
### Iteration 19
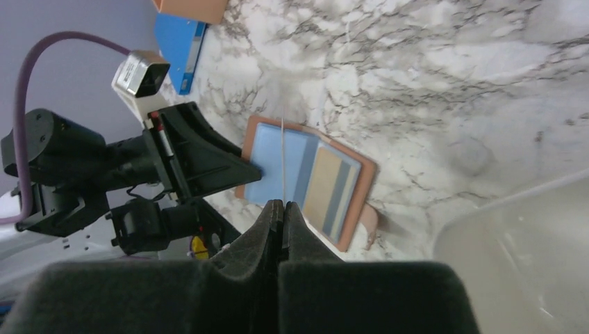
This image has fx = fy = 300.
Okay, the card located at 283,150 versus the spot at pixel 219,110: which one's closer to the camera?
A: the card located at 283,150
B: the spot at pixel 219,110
A

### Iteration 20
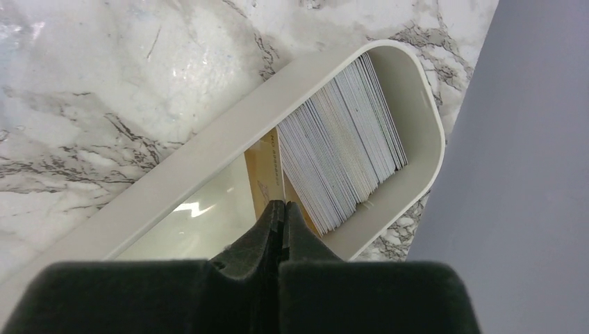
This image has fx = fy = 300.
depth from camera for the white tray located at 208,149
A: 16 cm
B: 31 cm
A

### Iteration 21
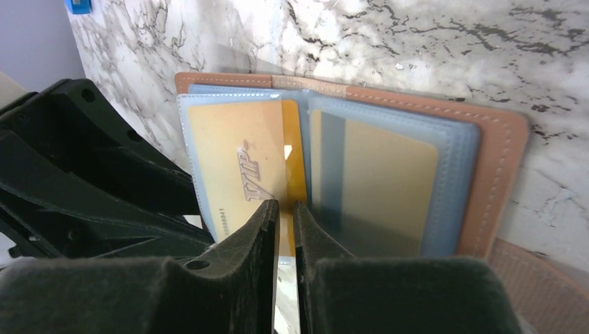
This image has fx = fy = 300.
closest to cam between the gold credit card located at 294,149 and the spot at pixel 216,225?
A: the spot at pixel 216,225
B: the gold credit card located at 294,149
B
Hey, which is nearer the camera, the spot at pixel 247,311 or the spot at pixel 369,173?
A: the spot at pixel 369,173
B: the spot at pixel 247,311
B

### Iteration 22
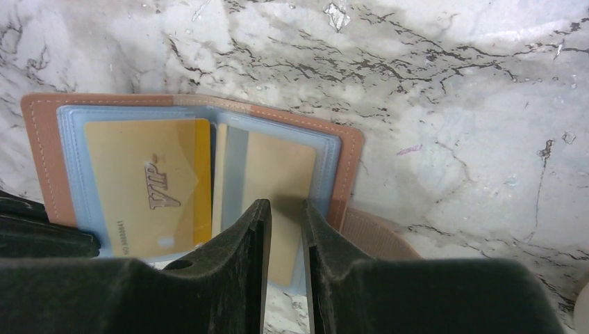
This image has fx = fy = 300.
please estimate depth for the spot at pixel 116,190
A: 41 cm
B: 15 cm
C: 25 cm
B
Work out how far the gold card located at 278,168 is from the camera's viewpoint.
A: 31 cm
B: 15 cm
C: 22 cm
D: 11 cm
B
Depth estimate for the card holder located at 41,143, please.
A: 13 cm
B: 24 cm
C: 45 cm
A
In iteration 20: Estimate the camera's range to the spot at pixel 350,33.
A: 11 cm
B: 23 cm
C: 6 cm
B
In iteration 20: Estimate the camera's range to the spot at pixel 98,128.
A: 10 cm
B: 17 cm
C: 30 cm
B
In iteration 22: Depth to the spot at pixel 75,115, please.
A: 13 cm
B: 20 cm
A
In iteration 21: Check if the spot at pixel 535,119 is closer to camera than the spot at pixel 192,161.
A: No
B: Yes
B
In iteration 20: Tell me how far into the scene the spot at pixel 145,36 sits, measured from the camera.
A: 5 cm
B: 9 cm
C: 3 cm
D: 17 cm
D
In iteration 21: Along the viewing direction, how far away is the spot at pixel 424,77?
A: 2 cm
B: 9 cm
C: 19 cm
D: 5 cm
B
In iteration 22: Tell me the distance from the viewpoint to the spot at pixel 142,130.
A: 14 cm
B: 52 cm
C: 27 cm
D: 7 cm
A
